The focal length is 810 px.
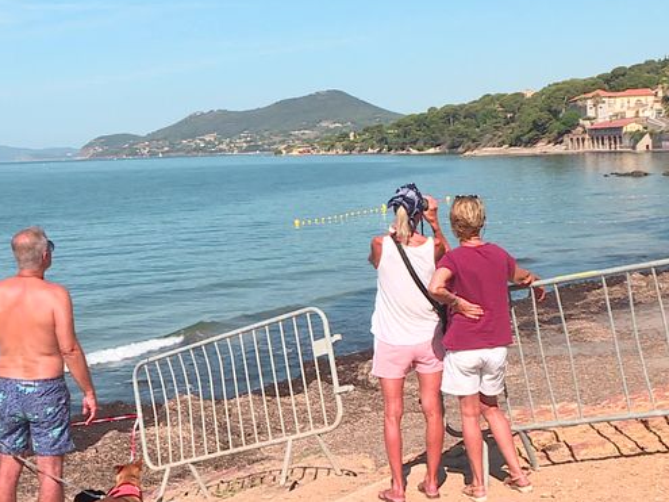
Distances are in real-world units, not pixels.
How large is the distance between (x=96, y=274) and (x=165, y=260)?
4.27m

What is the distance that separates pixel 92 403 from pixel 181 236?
43099 mm

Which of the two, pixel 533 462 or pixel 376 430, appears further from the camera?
pixel 376 430

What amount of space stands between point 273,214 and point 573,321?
154ft

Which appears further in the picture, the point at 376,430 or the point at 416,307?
the point at 376,430

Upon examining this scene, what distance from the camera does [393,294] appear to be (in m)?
5.22

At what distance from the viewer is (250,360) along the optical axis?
51.8 ft

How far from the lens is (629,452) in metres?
5.84

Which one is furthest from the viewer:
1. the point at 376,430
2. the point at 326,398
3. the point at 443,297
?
the point at 326,398

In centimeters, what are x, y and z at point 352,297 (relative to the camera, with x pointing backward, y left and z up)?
(-2466, -53, -139)

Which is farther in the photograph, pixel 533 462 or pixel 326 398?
pixel 326 398

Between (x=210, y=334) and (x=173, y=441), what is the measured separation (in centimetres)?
1021

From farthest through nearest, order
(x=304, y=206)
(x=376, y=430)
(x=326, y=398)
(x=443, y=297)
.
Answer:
1. (x=304, y=206)
2. (x=326, y=398)
3. (x=376, y=430)
4. (x=443, y=297)

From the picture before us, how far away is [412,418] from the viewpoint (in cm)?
977

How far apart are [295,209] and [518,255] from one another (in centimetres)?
3399

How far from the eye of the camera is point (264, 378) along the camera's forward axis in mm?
14529

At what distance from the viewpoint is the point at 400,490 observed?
5.37m

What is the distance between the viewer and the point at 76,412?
1335 centimetres

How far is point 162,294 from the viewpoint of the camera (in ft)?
88.9

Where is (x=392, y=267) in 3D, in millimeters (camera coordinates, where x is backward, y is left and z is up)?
(-5199, -370, -104)

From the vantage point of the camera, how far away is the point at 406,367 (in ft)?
17.3

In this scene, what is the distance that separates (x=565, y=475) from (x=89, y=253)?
37614 millimetres

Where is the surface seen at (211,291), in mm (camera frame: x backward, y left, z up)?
(-27445, 4163, -1373)
